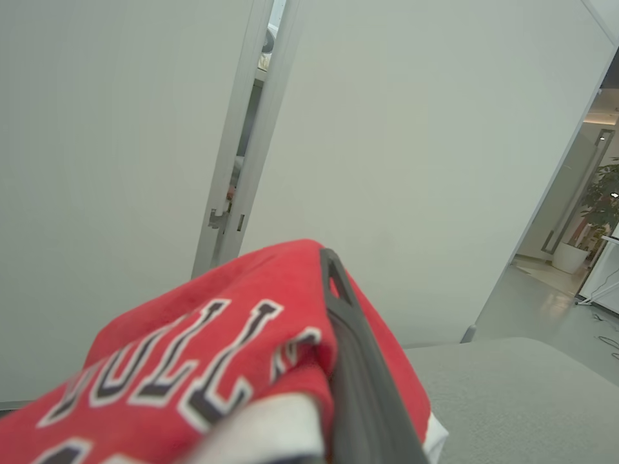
> Please report the distance between the lens and pixel (263, 174).
23.5 inches.
> Please report the distance between the lens and pixel (179, 69).
18.6 inches.
> Please report the distance between the lens and pixel (171, 131).
19.8 inches.
